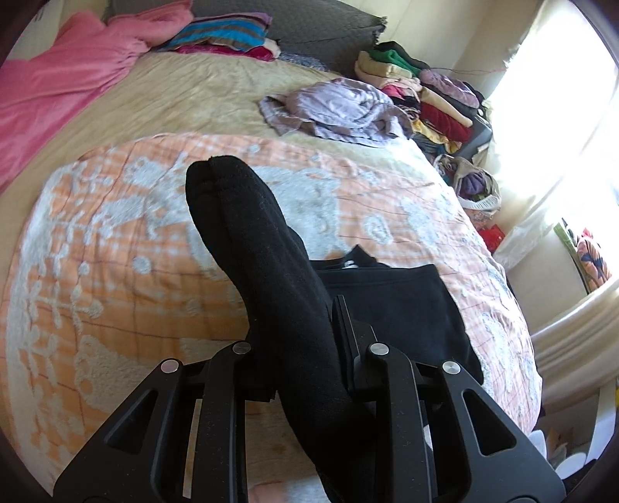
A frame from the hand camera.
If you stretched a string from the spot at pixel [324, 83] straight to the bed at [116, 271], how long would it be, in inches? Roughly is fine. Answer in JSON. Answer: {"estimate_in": 28}
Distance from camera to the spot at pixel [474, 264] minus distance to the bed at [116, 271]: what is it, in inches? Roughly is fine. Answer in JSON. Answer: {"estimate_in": 10}
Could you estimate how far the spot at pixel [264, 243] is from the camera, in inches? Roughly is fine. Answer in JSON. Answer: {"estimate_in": 4}
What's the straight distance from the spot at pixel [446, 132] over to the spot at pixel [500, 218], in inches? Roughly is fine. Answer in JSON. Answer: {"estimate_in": 29}
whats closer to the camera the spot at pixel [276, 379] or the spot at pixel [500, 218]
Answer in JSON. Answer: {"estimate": "spot at pixel [276, 379]"}
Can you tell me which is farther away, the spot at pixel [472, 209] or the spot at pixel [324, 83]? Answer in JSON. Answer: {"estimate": "spot at pixel [472, 209]"}
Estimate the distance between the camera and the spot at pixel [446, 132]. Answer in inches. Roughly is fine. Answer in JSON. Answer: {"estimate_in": 55}
